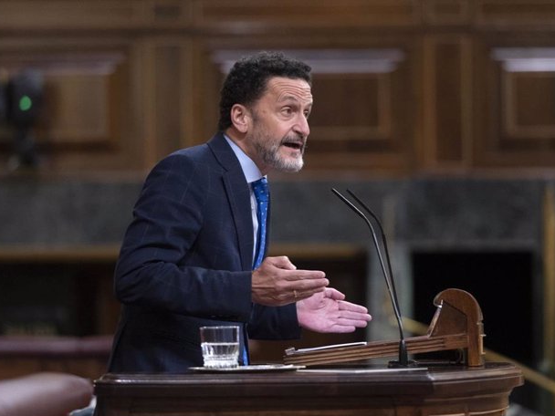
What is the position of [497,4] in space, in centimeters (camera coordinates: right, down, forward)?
(113, -105, 1280)

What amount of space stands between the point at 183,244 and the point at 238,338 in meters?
0.35

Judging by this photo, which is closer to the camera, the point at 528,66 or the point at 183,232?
the point at 183,232

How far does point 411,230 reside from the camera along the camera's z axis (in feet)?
41.4

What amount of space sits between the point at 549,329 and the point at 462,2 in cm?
208

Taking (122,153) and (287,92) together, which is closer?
(287,92)

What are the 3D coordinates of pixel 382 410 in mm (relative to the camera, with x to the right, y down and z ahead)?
(166, 320, 3915)

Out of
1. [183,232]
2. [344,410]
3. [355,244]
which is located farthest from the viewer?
[355,244]

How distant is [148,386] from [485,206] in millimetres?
8715

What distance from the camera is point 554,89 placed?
12.9 meters

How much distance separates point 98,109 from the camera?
12966 millimetres

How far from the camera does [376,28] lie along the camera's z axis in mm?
12810

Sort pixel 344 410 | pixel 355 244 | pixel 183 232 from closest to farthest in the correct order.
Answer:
pixel 344 410 → pixel 183 232 → pixel 355 244

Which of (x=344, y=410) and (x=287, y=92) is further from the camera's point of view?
(x=287, y=92)

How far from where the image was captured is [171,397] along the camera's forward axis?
12.7 ft

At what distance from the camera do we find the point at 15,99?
1272 centimetres

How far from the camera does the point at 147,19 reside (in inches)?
511

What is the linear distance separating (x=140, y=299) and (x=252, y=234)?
0.53 metres

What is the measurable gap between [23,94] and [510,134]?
252 cm

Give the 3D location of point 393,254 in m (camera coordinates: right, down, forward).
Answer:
(0.57, 0.23, 12.14)

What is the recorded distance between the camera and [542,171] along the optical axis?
41.7 ft

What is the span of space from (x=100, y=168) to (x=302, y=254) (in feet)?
4.00

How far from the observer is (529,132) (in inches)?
508
